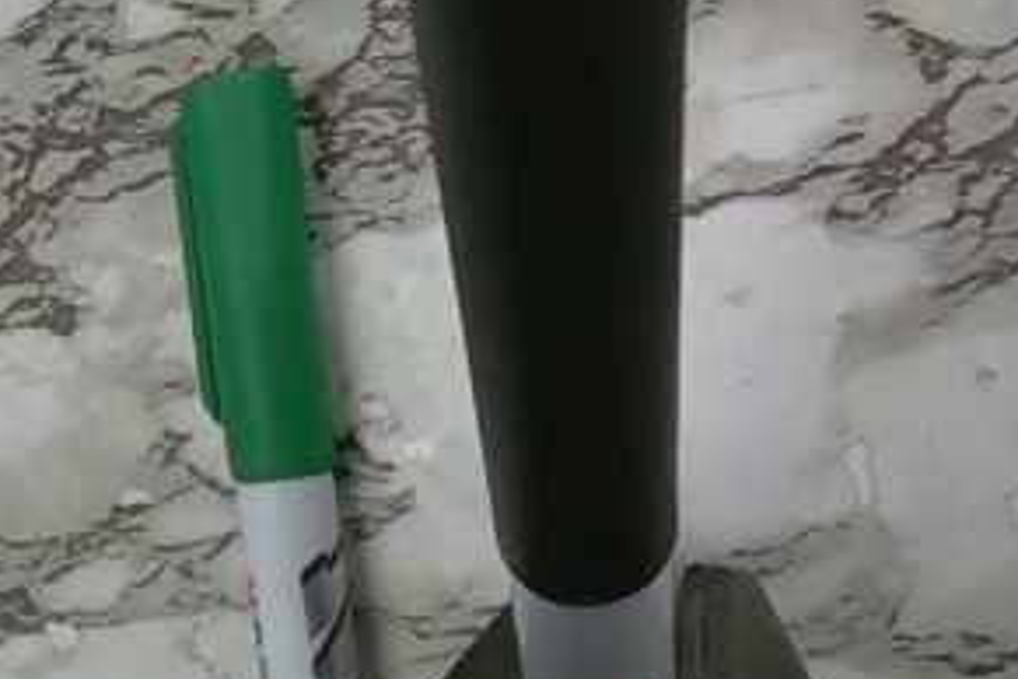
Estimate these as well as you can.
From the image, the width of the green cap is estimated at 0.013 m.
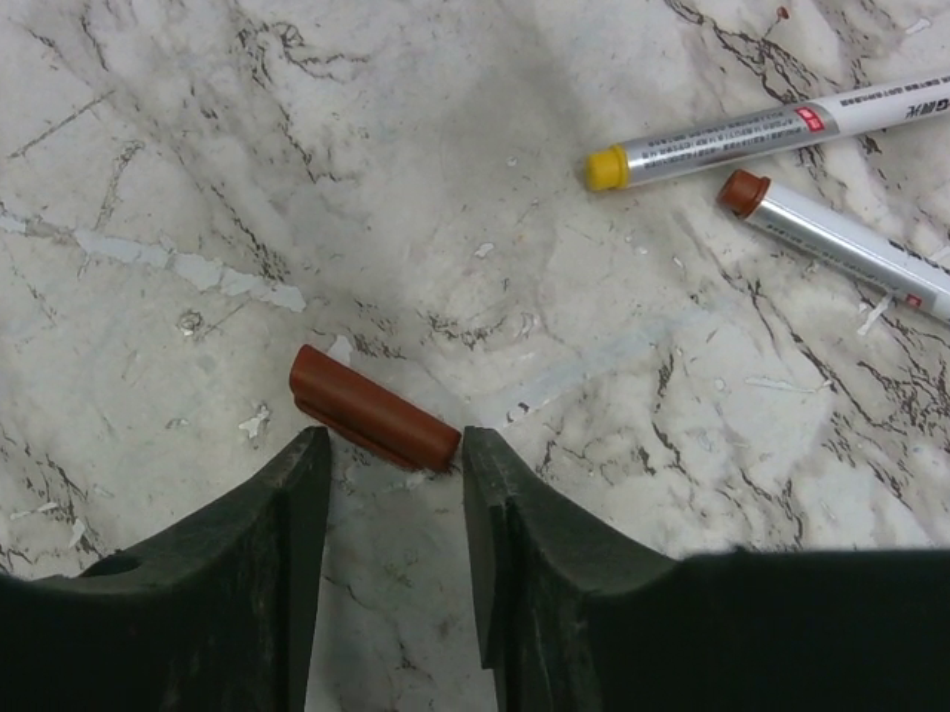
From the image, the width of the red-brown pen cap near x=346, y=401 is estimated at 0.015 m.
